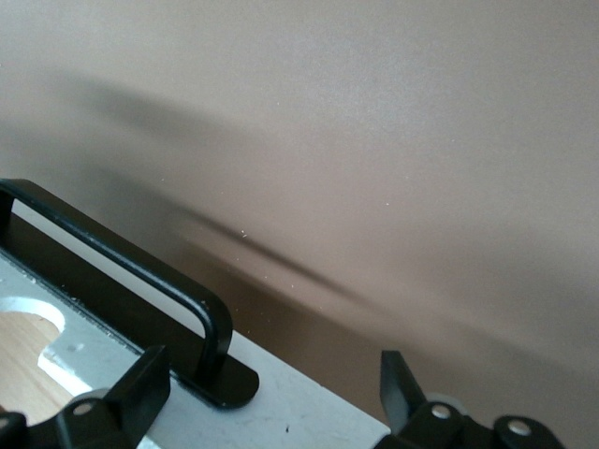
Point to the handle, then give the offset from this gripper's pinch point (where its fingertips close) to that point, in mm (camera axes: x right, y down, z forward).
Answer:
(112, 252), offset (-71, -48, -8)

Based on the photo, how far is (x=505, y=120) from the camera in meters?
0.231

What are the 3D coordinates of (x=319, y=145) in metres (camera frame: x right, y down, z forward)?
(0.014, -0.062, 0.279)

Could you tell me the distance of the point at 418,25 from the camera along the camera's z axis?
0.242 metres

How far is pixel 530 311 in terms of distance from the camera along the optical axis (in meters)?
0.242

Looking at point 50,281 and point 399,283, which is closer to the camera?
point 50,281

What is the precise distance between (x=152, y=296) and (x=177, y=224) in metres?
0.168

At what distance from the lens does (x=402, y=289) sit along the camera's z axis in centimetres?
27.1

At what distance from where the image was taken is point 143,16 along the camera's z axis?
32.1 centimetres

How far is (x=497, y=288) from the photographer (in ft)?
0.812

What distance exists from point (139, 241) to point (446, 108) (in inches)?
11.77

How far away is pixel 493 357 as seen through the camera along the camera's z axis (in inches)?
10.04

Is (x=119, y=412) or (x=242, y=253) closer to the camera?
(x=119, y=412)

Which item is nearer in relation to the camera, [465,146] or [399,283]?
[465,146]

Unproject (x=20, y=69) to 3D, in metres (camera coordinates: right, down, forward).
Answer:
(-0.304, -0.169, 0.387)

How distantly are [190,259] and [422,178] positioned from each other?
0.712 feet

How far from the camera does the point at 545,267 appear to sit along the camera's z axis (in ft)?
0.772

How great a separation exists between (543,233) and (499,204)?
0.032m
